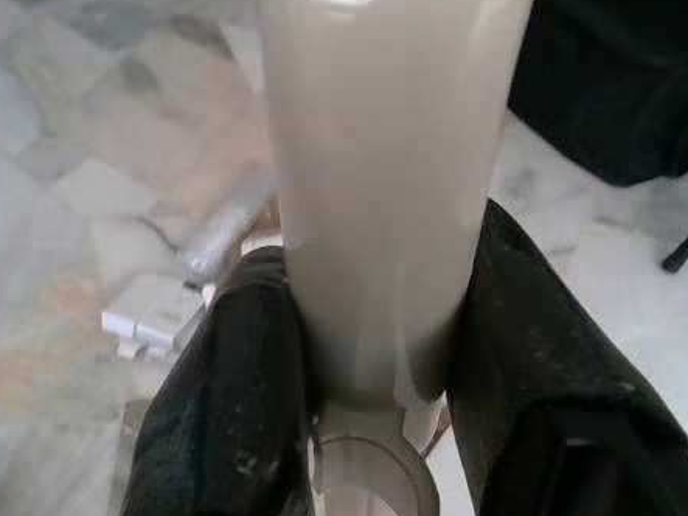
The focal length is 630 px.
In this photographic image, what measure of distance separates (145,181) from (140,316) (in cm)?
32.6

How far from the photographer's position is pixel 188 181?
42.78 inches

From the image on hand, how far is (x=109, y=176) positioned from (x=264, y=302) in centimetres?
111.1

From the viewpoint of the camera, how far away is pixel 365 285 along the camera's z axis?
66 millimetres

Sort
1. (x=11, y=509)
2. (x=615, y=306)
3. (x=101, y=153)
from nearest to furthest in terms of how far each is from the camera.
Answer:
1. (x=11, y=509)
2. (x=615, y=306)
3. (x=101, y=153)

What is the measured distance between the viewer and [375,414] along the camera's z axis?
0.08 metres

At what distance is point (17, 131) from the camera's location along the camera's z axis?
3.848ft

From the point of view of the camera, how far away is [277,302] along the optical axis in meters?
0.07

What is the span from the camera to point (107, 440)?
0.82 metres

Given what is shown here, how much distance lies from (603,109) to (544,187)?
0.482 feet

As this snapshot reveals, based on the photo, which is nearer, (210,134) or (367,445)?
(367,445)

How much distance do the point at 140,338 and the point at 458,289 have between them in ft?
2.74

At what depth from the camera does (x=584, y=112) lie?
101.7 cm

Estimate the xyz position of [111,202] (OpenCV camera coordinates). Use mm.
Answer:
(-400, -95, 1061)

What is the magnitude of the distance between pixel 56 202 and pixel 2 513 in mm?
519

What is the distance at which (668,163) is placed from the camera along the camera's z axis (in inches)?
40.61

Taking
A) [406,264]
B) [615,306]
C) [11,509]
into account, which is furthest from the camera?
[615,306]

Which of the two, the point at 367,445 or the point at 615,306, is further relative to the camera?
the point at 615,306

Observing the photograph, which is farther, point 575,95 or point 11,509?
point 575,95

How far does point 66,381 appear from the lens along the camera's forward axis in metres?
0.87

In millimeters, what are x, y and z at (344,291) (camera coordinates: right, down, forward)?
(0, 4, 67)

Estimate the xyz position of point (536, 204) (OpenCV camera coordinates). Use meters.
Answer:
(0.309, -0.086, 1.040)

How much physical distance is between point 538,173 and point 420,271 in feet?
3.52
